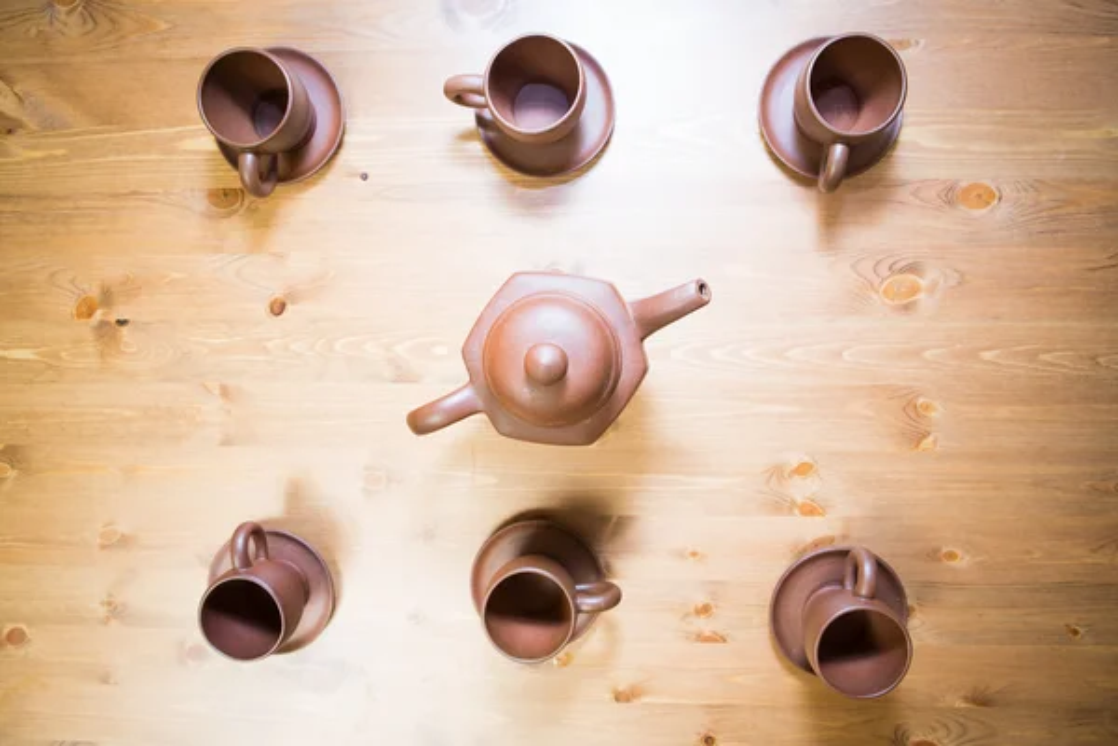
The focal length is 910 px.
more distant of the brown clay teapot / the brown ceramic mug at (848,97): The brown ceramic mug.
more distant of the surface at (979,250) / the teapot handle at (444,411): The surface at (979,250).
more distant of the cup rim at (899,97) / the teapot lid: The cup rim.
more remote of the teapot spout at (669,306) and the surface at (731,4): The surface at (731,4).
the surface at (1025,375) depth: 57.9 cm.
